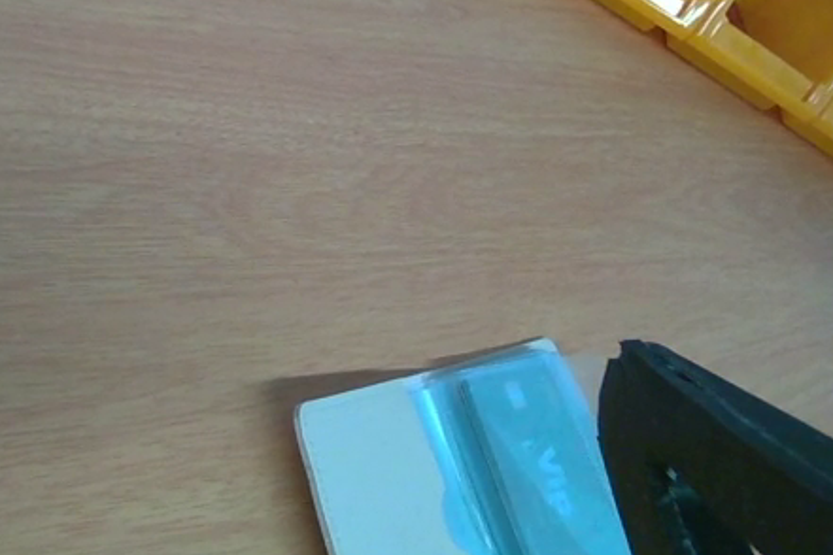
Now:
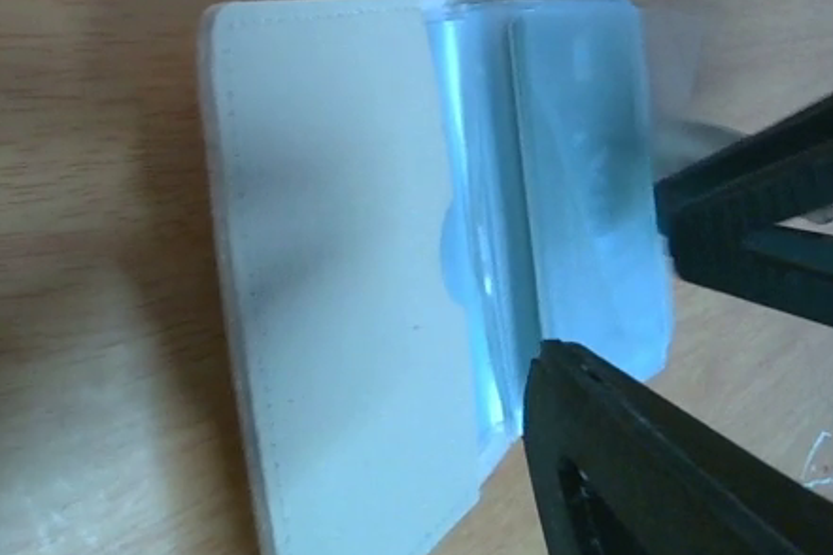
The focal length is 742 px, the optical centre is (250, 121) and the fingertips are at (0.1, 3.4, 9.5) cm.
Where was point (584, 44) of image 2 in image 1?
[516, 386]
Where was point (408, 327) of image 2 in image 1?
out of view
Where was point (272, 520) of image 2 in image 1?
out of view
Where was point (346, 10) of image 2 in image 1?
[363, 395]
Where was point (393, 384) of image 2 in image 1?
out of view
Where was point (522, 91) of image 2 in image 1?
[476, 421]
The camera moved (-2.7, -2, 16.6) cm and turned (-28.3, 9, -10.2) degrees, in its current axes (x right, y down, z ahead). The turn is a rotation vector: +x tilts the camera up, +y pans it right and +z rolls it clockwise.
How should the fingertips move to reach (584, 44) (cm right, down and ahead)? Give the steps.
In image 1: (516, 386)
Lens distortion: small
Corrected for the turn = (516, 386) rotated by (28.3, -9, 10.2) degrees = (363, 35)
Parallax in x = 363 - 584 = -221 px
Pixels from centre = 363 - 250 = 113 px
Depth = (focal length * move right - pixels from centre * move ahead) / parallax = (742 * (-2.7) - 113 * 16.6) / (-221) = (-2003.4 - 1875.8) / (-221) = -3879.2 / (-221) = 17.6 cm
Right of the camera = (x - centre x) * depth / focal length = (584 - 250) * 17.6 / 742 = 7.9 cm
Down from the camera = (y - centre y) * depth / focal length = (44 - 121) * 17.6 / 742 = -1.8 cm
Offset = (right, down, depth) - fingertips = (7.9, -1.8, 17.6) - (0.1, 3.4, 9.5) = (7.8, -5.2, 8.1) cm
If I closed now, would that point be between the fingertips? no
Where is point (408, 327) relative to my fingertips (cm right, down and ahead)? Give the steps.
In image 1: out of view, so can't triangulate
Estimated depth: about 13.5 cm
Right of the camera = (x - centre x) * depth / focal length = (408 - 250) * 13.5 / 742 = 2.9 cm
Down from the camera = (y - centre y) * depth / focal length = (327 - 121) * 13.5 / 742 = 3.7 cm
Offset = (right, down, depth) - fingertips = (2.9, 3.7, 13.5) - (0.1, 3.4, 9.5) = (2.8, 0.3, 4.0) cm
If I closed now, would that point be between the fingertips? no
